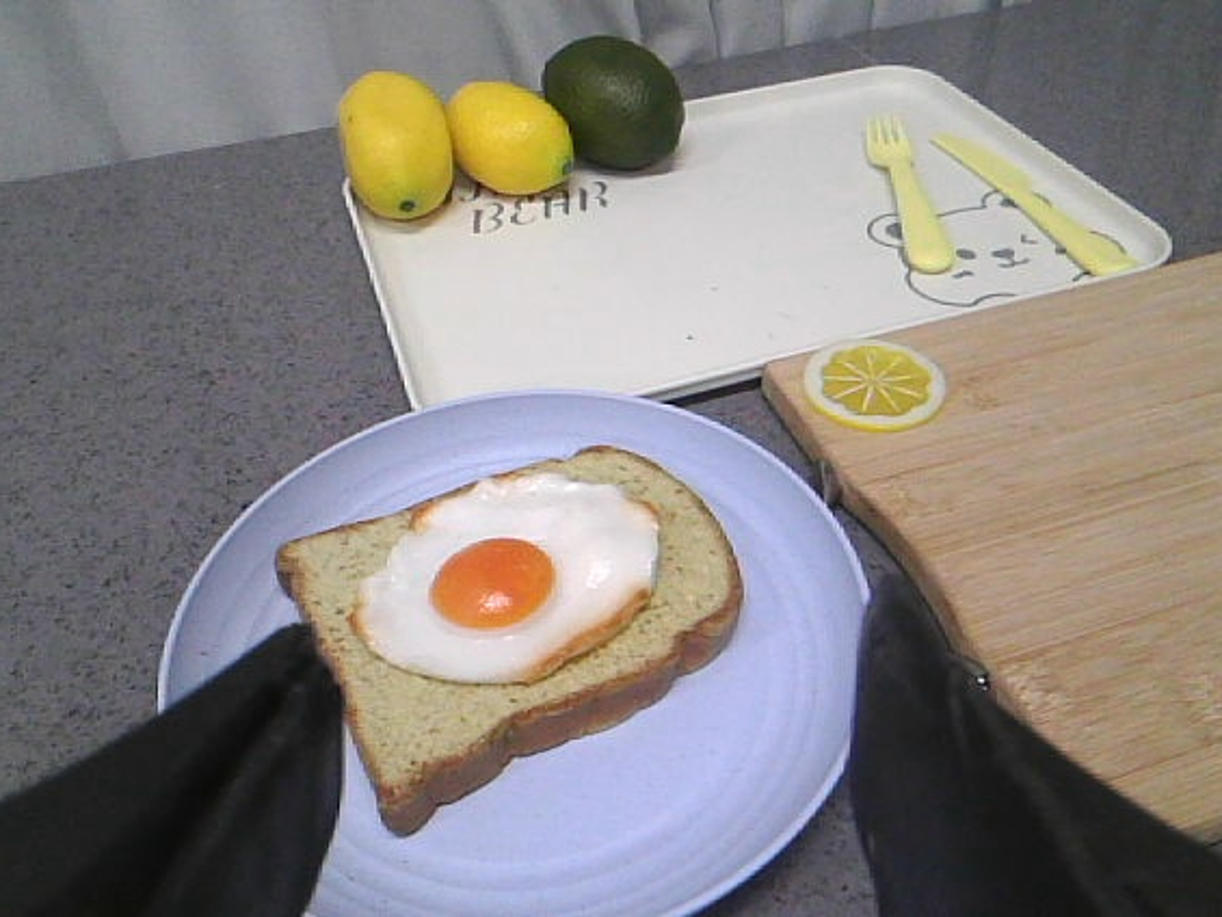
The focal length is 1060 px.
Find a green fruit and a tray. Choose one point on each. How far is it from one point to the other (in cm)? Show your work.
Green fruit: at (619, 98), depth ≈ 58.2 cm
Tray: at (656, 282), depth ≈ 53.4 cm
Offset in the image plane ≈ 11.0 cm
Depth offset = 58.2 - 53.4 = 4.8 cm
Distance = √(offset in the image plane² + depth offset²) = √(11.0² + 4.8²) = 12.0 cm
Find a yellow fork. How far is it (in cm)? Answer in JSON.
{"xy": [887, 145], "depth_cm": 61.8}
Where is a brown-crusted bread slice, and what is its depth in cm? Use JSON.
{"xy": [431, 736], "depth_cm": 31.6}
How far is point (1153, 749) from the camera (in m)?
0.313
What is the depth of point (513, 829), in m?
0.315
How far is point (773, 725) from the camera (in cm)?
33.5
